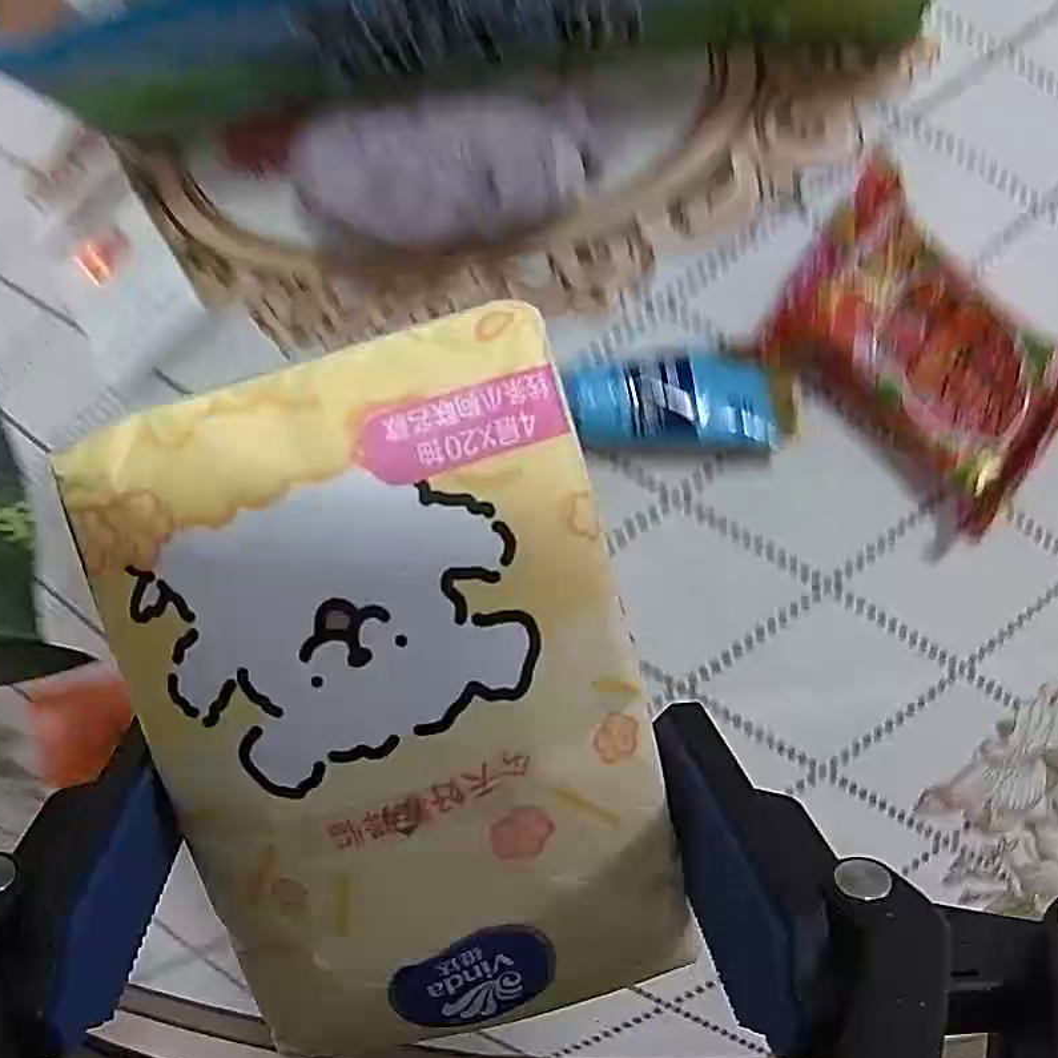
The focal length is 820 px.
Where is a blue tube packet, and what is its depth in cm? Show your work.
Position in the image: (670, 402)
Edge pixels: (676, 451), (678, 347)
Span in the image = √((678 − 676)² + (451 − 347)²) = 104 px
Real span ≈ 3.6 cm
Depth = focal length × real span ÷ span in the image = 820 × 3.6 ÷ 104 = 28.4 cm
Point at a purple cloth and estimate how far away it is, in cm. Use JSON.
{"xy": [443, 169], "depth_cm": 29.2}
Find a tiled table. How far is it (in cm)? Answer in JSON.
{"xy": [1029, 36], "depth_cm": 22.5}
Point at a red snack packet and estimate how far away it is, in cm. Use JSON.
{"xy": [922, 355], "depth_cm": 24.3}
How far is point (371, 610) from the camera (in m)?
0.09
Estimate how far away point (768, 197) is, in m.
0.26
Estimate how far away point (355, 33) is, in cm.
26.1
